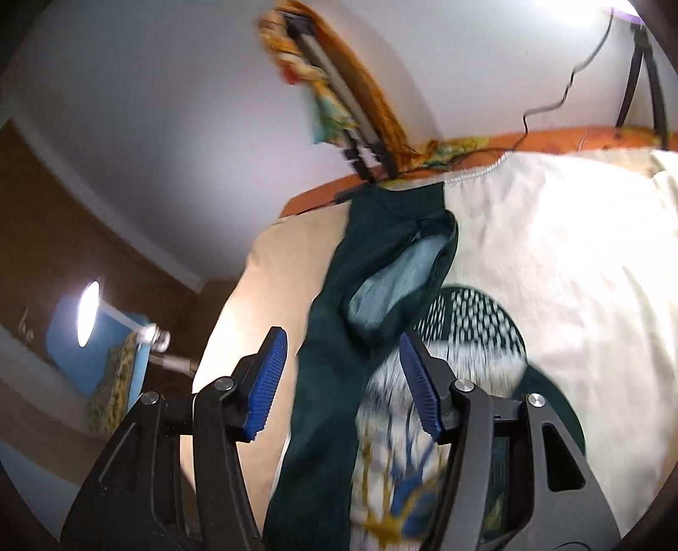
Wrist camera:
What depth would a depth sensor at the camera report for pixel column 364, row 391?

8.6 inches.

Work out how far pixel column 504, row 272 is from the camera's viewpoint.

7.9 inches.

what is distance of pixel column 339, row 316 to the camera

10.9 inches.

